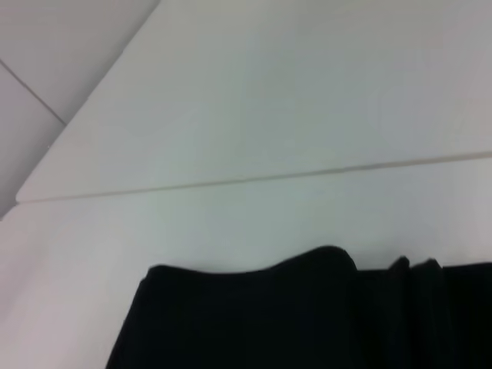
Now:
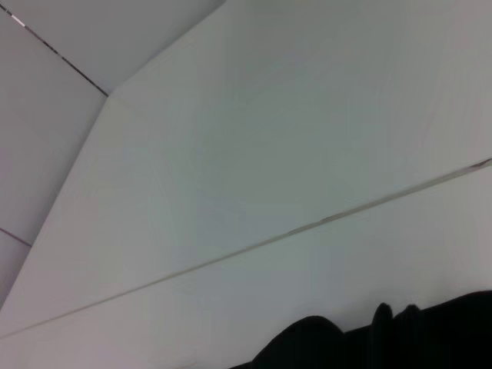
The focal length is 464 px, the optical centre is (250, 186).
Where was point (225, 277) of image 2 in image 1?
[251, 196]
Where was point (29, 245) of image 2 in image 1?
[64, 123]
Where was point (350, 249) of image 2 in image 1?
[377, 199]
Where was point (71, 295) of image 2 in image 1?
[100, 179]
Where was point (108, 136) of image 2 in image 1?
[158, 36]
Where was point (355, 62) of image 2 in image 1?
[430, 19]
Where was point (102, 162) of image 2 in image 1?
[149, 61]
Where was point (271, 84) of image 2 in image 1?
[338, 21]
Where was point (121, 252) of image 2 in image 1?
[153, 151]
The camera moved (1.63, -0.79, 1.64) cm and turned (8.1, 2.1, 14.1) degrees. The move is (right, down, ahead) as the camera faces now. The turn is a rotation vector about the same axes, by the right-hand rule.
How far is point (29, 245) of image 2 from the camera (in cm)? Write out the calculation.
Match in image 1: (64, 123)
Lens distortion: small
Corrected for the turn = (64, 123) rotated by (-8.1, -2.1, -14.1) degrees = (43, 238)
Shift in x = 43 − 29 = 14 px
Pixels from centre = 43 − 250 = -207 px
Depth = (focal length × move right − pixels from centre × move ahead) / shift = (464 × 1.63 − (-207) × 1.64) / 14 = (756.32 − (-339.48)) / 14 = 1095.8 / 14 = 78.3 cm
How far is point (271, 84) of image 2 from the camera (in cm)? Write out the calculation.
Match in image 1: (338, 21)
Lens distortion: small
Corrected for the turn = (338, 21) rotated by (-8.1, -2.1, -14.1) degrees = (284, 78)
Shift in x = 284 − 271 = 13 px
Pixels from centre = 284 − 250 = 34 px
Depth = (focal length × move right − pixels from centre × move ahead) / shift = (464 × 1.63 − 34 × 1.64) / 13 = (756.32 − 55.76) / 13 = 700.56 / 13 = 53.9 cm
